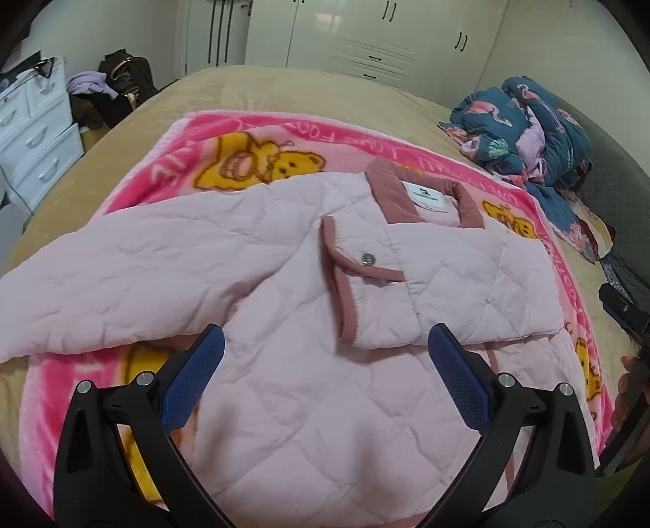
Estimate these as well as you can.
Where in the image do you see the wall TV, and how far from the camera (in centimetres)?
not in frame
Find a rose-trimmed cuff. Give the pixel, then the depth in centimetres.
(345, 284), 22.5 centimetres
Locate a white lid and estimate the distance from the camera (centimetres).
not in frame
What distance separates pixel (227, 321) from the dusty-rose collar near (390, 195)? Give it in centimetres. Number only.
27.4
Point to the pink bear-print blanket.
(171, 171)
